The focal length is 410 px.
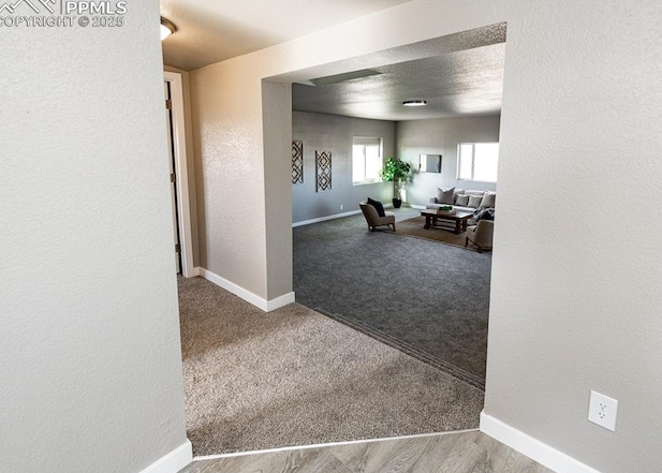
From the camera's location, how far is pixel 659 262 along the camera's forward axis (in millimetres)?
1575

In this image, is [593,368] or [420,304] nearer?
[593,368]

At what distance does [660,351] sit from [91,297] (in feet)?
7.36

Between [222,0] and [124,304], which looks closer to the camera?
[124,304]

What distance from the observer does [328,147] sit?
9.29 metres

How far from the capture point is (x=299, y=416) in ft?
7.85

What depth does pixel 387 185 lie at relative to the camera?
37.3 ft

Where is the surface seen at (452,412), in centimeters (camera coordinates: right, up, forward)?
(72, -104, 242)

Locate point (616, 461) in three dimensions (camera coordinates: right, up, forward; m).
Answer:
(1.25, -0.98, 1.78)

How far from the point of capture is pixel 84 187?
5.07ft

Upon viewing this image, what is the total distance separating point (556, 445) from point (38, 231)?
2.40 meters

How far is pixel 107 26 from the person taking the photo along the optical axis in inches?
60.9

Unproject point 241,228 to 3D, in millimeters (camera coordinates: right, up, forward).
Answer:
(-887, 75, 4112)

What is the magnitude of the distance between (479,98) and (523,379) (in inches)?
214

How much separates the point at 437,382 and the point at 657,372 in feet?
4.38

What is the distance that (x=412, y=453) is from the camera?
210 cm

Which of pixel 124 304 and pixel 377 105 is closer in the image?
pixel 124 304

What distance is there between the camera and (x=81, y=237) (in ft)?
5.11

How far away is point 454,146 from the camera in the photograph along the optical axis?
10.3 meters

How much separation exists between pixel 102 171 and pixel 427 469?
6.48 feet

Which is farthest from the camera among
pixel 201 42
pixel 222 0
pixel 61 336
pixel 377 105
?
pixel 377 105

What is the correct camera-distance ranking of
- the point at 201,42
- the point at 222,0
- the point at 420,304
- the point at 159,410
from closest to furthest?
1. the point at 159,410
2. the point at 222,0
3. the point at 201,42
4. the point at 420,304

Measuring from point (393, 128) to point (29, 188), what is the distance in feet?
34.6
